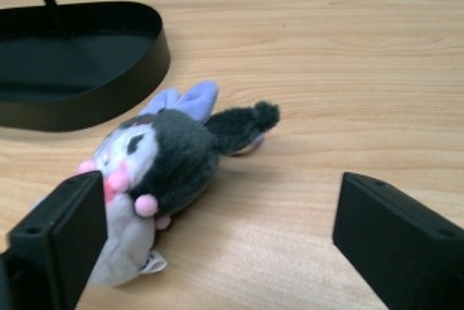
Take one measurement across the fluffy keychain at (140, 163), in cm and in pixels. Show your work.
True size: about 5.2 cm
Edges: (108, 138), (191, 202)
Apparent size = sqrt((191 - 108)^2 + (202 - 138)^2) = 105 px
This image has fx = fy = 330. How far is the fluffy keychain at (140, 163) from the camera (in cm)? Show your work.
Depth = focal length * true size / apparent size = 330 * 5.2 / 105 = 16.3 cm
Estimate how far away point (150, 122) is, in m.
0.16
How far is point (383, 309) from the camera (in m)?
0.14
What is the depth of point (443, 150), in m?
0.18
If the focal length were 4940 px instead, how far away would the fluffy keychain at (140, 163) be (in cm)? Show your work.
Depth = focal length * true size / apparent size = 4940 * 5.2 / 105 = 244.6 cm
